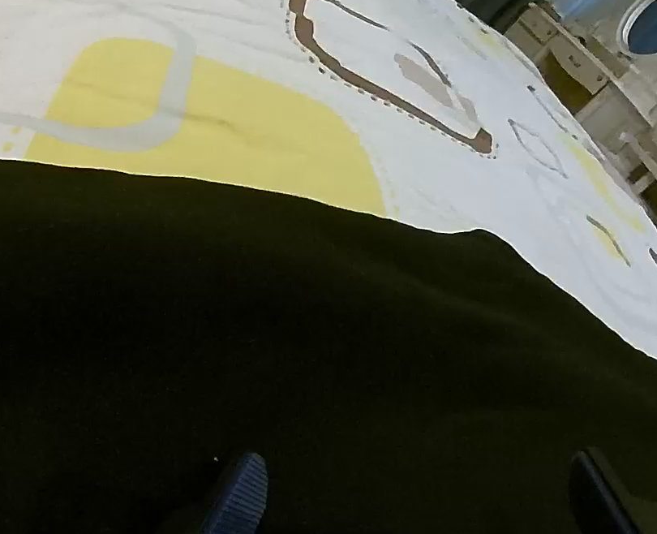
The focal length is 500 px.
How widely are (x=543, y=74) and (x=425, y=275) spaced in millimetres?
2904

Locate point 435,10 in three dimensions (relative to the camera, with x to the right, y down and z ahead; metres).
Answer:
(0.227, -0.622, 1.059)

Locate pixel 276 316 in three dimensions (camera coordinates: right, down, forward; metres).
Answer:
(-0.016, 0.015, 0.156)

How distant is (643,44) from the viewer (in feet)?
7.991

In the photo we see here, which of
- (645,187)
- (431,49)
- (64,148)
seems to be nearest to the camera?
(64,148)

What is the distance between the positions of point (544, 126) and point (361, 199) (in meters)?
0.749

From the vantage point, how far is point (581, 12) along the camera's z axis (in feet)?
9.477

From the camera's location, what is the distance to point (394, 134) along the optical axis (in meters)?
0.366

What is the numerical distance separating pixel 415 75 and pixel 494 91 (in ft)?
1.020

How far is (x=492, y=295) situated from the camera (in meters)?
0.238

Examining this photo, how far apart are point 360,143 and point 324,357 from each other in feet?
0.641

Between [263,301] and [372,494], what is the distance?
68 mm

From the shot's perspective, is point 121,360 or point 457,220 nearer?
point 121,360

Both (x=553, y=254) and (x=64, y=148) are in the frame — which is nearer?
(x=64, y=148)

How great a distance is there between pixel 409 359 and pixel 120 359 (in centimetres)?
10.2

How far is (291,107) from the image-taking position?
30.0 centimetres

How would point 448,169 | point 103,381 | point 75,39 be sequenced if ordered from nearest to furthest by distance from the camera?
point 103,381
point 75,39
point 448,169

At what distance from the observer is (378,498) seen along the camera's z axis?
5.45 inches

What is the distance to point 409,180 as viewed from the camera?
0.324m

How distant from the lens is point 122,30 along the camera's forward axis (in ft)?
0.830

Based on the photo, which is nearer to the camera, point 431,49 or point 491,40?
point 431,49

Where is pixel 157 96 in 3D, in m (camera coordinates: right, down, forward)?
(-0.088, -0.087, 0.231)

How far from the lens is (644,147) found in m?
2.128
